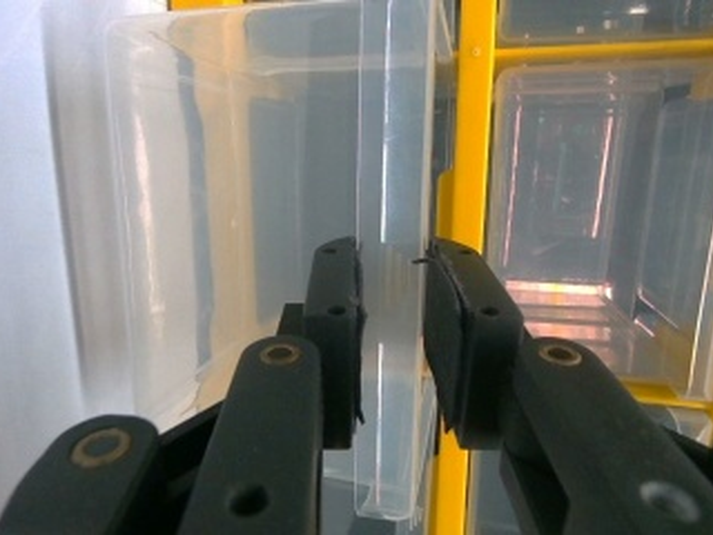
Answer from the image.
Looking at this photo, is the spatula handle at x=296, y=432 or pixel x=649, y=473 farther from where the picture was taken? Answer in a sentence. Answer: This photo doesn't show any spatula handle.
How far are pixel x=682, y=417 and pixel x=137, y=228 from each other? Give it in centimeters. Tell me briefly. Answer: 20.6 cm or so.
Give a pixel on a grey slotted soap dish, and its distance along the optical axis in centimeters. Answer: This image doesn't seem to have a grey slotted soap dish in it.
Estimate depth: the drawer at x=388, y=277. Give it in centimeters. Answer in a sentence. Answer: That's 11.4 cm.
